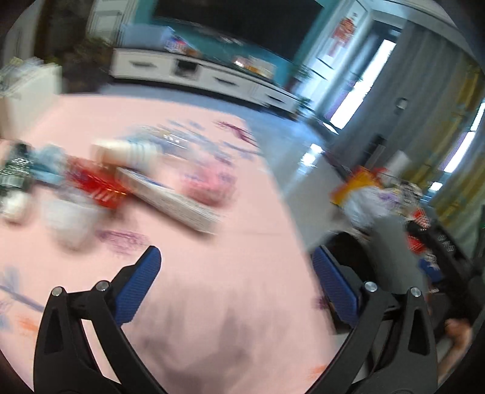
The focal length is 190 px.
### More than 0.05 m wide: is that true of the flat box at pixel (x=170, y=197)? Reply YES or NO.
NO

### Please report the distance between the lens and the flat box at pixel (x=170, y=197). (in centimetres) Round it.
21 cm

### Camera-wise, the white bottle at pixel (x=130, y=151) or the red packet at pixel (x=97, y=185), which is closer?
The red packet

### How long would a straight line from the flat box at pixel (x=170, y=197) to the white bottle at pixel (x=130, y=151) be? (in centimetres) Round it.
8 cm

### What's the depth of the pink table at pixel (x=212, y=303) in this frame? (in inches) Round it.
7 in

